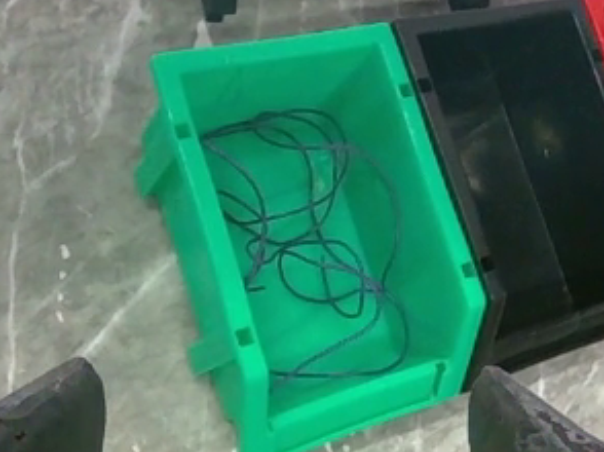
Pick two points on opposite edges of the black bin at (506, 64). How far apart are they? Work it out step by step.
Physical size ≈ 17.9 cm
Edge pixels: (504, 7), (575, 345)
Apparent size = √((575 − 504)² + (345 − 7)²) = 345 px
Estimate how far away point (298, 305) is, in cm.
45.1
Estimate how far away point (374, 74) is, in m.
0.422
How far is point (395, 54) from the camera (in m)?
0.416
